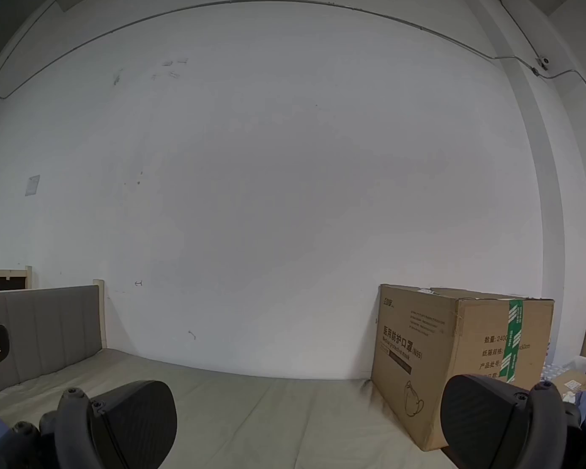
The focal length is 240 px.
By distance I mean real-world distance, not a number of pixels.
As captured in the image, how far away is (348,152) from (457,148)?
0.738 metres

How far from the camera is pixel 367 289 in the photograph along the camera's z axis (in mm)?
1119

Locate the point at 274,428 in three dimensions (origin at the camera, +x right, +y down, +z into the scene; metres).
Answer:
(-0.074, 0.624, 0.607)

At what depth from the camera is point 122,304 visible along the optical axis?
1089 mm

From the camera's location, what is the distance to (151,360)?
3.281 feet

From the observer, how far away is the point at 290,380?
1.008m

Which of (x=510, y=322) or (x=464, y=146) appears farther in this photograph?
(x=464, y=146)

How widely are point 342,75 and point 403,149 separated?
61.2 centimetres

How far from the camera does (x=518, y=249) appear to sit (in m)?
1.151

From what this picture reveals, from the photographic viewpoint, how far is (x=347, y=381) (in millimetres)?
1008

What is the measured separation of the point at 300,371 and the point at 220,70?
1.812m

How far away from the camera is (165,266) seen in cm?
112.3

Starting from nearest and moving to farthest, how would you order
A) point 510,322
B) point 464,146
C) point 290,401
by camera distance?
point 510,322 → point 290,401 → point 464,146

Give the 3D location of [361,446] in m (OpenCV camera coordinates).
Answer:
(0.198, 0.638, 0.514)

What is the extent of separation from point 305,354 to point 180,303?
2.220 ft

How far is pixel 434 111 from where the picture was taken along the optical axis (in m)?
1.258

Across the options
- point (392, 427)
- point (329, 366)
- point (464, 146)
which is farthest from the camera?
point (464, 146)

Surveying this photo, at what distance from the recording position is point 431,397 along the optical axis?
517 millimetres

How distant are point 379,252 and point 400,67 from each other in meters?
1.294

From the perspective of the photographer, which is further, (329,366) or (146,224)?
(146,224)

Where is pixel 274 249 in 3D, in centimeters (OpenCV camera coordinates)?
(-8.8, 7.2, 113.9)

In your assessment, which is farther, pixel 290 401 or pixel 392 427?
pixel 290 401

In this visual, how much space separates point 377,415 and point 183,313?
39.42 inches
